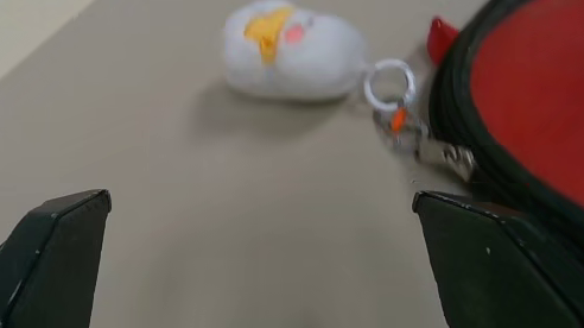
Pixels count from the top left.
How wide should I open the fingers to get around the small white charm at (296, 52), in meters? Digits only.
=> 0.039
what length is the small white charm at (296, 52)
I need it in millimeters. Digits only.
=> 61
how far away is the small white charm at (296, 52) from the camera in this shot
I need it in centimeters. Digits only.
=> 18.7
